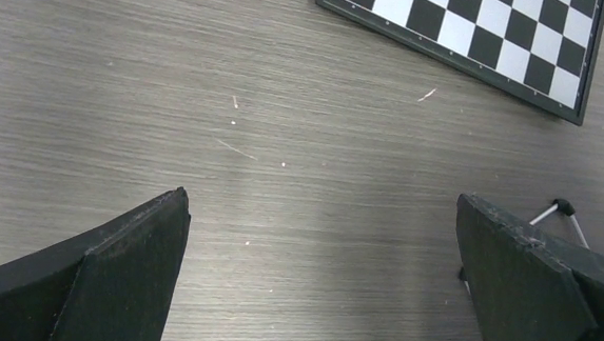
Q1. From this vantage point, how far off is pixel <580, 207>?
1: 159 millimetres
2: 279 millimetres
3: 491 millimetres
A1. 3

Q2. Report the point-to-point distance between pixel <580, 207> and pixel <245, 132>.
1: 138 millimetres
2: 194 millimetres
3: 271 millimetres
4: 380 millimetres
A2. 4

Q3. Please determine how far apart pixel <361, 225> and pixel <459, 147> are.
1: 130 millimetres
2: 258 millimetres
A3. 1

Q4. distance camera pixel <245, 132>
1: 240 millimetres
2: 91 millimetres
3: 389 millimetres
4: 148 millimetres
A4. 3

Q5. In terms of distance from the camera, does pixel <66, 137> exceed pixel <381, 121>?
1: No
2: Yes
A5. 1

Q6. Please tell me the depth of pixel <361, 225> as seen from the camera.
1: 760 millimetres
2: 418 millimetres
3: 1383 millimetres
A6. 2

